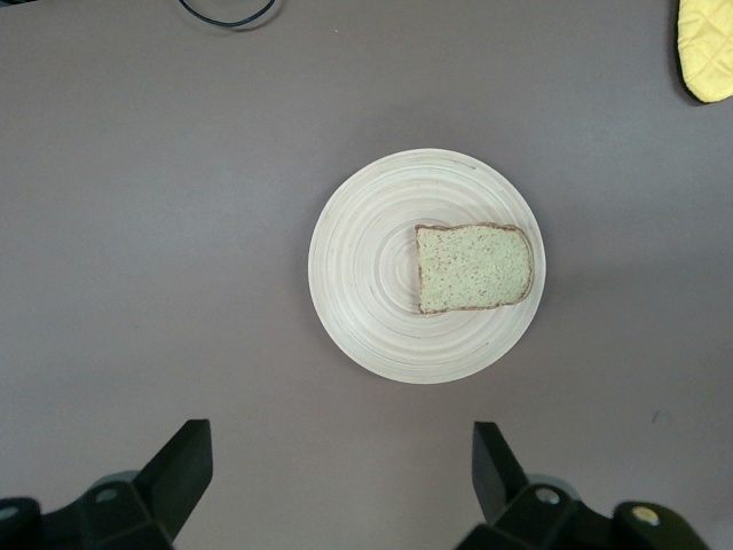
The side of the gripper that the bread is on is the right.
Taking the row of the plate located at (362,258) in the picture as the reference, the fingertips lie below it.
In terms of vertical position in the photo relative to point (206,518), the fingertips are further up.
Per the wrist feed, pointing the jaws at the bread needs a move up.
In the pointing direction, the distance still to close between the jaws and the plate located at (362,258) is 435 millimetres.
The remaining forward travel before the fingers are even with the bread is 408 millimetres.
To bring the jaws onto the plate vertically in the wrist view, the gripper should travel 53 millimetres up.
